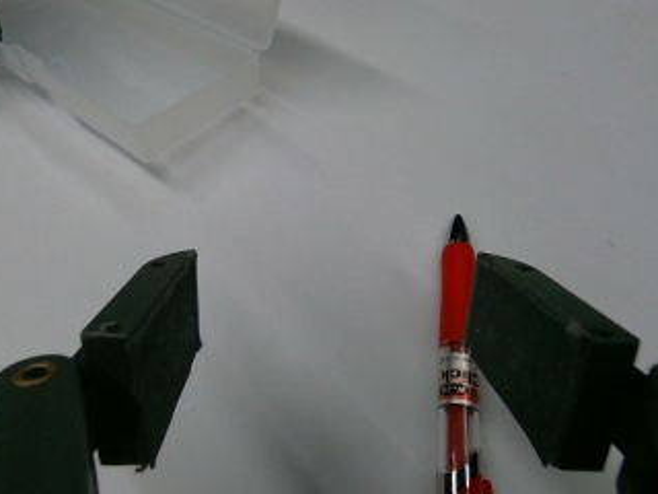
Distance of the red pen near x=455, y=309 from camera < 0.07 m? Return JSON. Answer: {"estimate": false}
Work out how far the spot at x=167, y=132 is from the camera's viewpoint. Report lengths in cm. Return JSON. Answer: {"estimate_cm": 20.0}
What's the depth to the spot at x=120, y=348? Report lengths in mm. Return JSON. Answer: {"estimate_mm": 63}
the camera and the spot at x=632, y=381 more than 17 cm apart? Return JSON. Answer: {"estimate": false}
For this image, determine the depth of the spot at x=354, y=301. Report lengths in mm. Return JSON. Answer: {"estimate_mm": 157}
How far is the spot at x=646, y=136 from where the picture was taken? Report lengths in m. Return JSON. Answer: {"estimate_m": 0.210}
